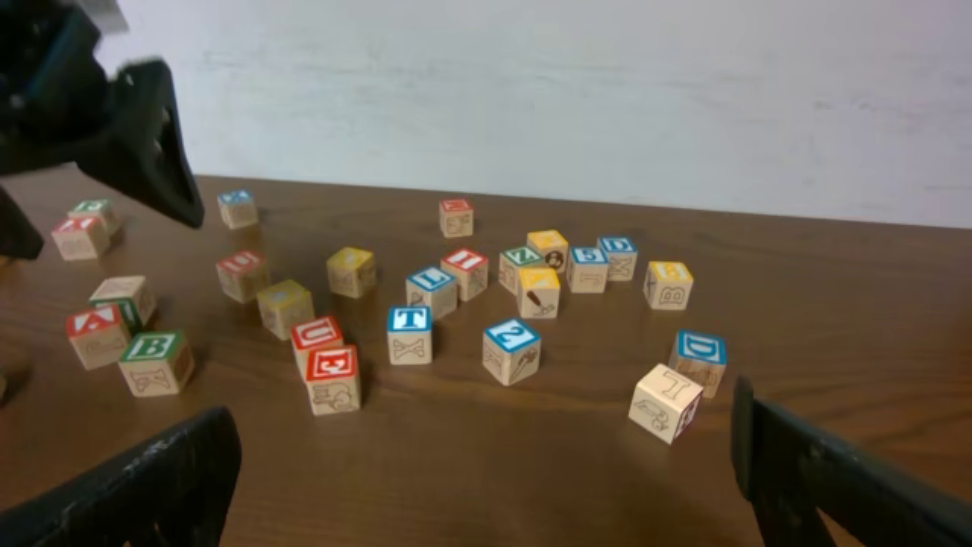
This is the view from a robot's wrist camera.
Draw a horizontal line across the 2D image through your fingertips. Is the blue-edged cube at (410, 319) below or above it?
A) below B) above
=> B) above
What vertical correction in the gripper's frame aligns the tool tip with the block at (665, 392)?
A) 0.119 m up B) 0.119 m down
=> B) 0.119 m down
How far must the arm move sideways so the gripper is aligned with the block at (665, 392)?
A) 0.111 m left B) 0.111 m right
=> B) 0.111 m right
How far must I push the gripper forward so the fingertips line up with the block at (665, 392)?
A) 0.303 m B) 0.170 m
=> B) 0.170 m
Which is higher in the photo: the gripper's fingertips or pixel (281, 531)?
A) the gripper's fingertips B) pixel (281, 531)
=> A) the gripper's fingertips
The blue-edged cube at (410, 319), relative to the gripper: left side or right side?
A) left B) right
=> A) left
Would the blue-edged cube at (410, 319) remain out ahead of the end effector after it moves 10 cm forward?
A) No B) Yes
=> B) Yes
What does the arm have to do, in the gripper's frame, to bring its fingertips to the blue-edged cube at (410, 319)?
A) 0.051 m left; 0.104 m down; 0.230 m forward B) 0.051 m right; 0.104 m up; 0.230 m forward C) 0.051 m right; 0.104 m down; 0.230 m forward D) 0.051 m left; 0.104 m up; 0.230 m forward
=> A) 0.051 m left; 0.104 m down; 0.230 m forward
